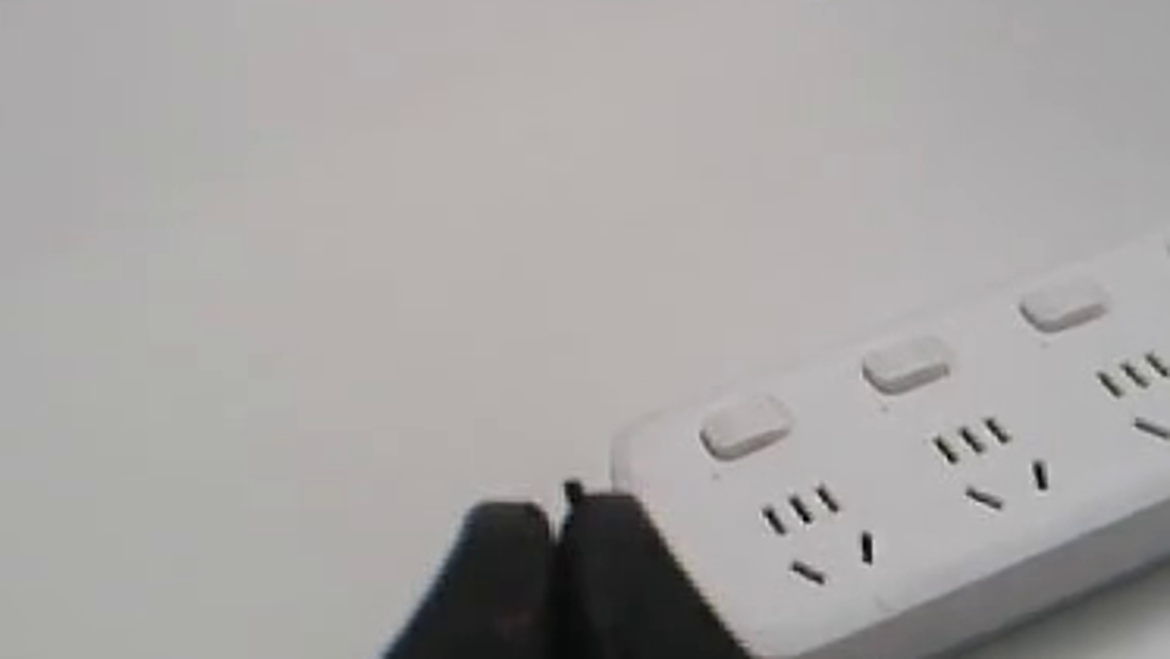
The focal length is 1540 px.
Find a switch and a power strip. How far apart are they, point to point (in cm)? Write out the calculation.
Switch: pixel (748, 425), depth ≈ 33.4 cm
Power strip: pixel (879, 503), depth ≈ 31.8 cm
Offset in the image plane ≈ 2.9 cm
Depth offset = 33.4 − 31.8 = 1.6 cm
Total distance = √(offset in the image plane² + depth offset²) = √(2.9² + 1.6²) = 3.3 cm
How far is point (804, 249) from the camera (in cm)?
42.3
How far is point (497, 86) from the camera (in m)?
0.492
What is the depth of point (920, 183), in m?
0.438
